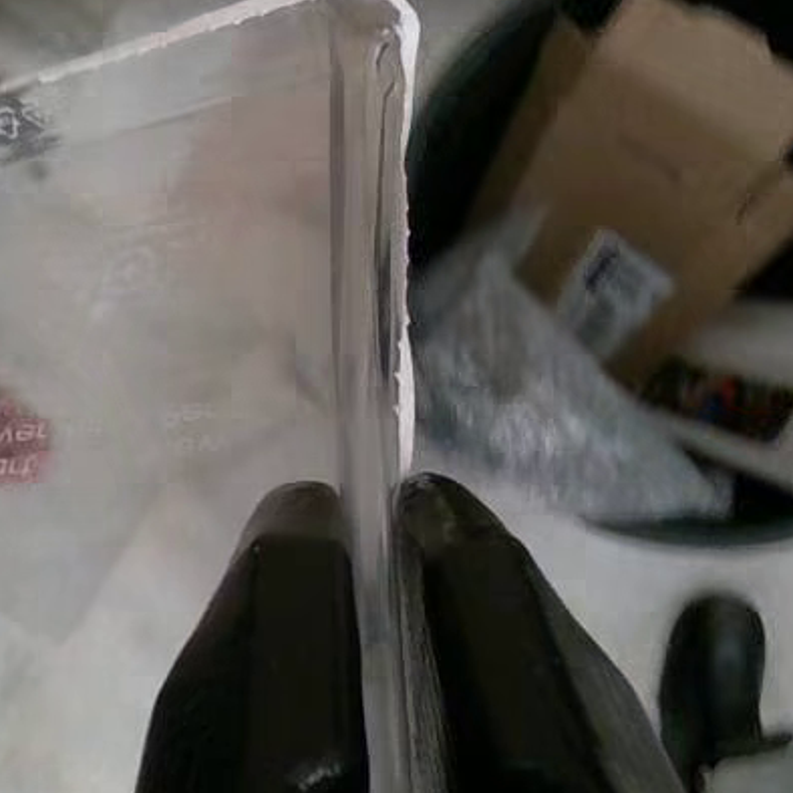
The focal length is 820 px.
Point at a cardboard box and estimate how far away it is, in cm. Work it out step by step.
Position in the image: (647, 143)
Edges: (544, 49), (755, 270)
Size in pixels = √((755 − 544)² + (270 − 49)²) = 306 px
Physical size ≈ 15.6 cm
Depth = focal length × physical size / size in pixels = 820 × 15.6 / 306 = 41.8 cm
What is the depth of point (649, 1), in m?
0.37
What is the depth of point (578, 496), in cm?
38.2
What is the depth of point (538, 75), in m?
0.42
